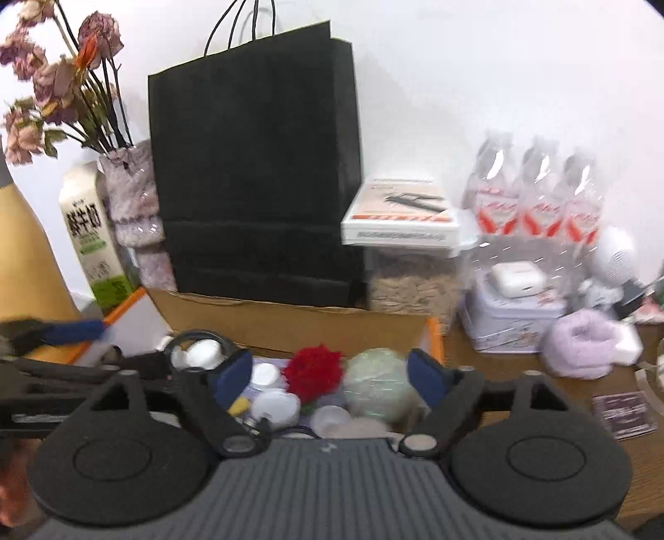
### Q: distance between the black paper bag located at (257, 166) and the seed jar located at (409, 283)?
0.194 metres

### Q: distance between the tin located at (511, 320) and the box located at (299, 324)?
0.214 metres

### Q: distance between the milk carton located at (91, 233) and the red flower located at (316, 372)?
0.393 metres

### Q: distance between the green ball located at (378, 386) and the purple scrunchie located at (581, 349)?
0.216 metres

